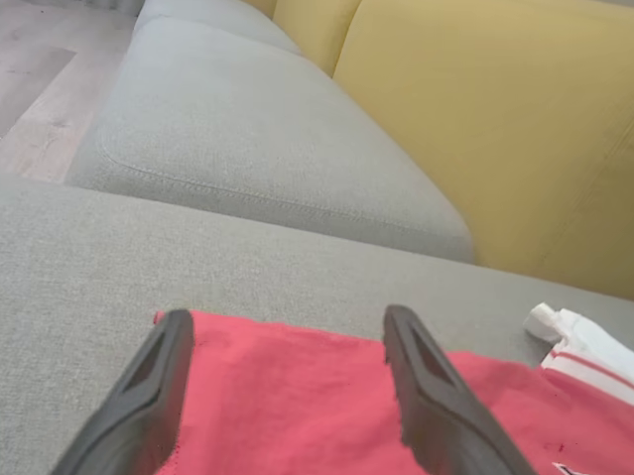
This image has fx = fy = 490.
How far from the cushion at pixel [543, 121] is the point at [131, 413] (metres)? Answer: I'd say 0.759 m.
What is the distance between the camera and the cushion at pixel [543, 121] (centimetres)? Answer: It's 71.9 cm away.
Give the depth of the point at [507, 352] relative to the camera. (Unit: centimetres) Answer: 35.5 cm from the camera.
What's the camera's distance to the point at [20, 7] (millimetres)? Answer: The point at [20, 7] sits about 2512 mm away.
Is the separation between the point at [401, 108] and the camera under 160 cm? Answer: Yes.
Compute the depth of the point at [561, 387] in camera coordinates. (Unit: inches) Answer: About 12.6 in from the camera.
